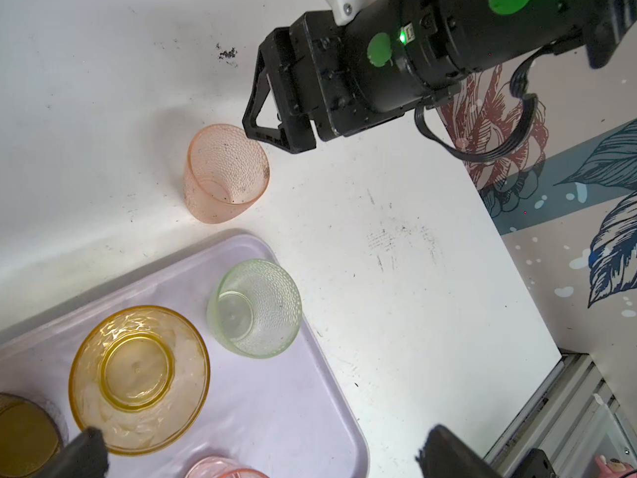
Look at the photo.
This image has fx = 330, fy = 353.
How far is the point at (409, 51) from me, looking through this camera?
17.9 centimetres.
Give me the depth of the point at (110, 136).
30.6 centimetres.
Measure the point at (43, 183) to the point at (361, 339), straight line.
36.0 centimetres.
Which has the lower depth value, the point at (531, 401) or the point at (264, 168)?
The point at (264, 168).
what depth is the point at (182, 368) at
27.6 centimetres.
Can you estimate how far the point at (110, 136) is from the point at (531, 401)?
63.8 centimetres.
